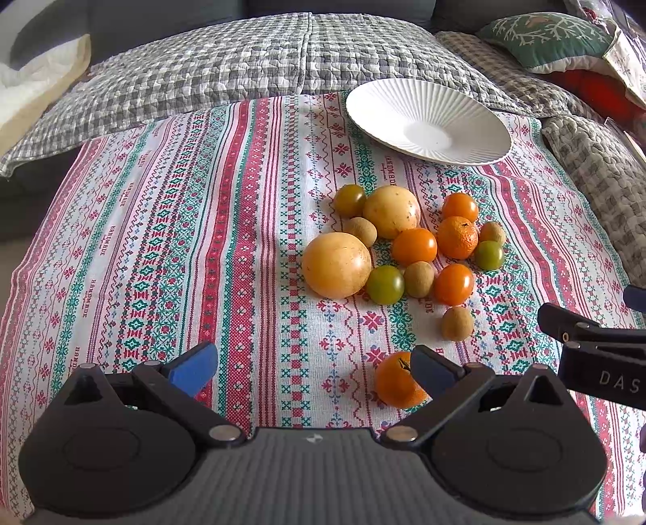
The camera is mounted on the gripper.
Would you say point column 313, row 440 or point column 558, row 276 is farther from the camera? point column 558, row 276
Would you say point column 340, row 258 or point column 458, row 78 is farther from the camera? point column 458, row 78
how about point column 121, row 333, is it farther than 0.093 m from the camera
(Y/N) Y
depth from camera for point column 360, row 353 0.209 m
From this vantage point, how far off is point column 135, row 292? 0.236 m
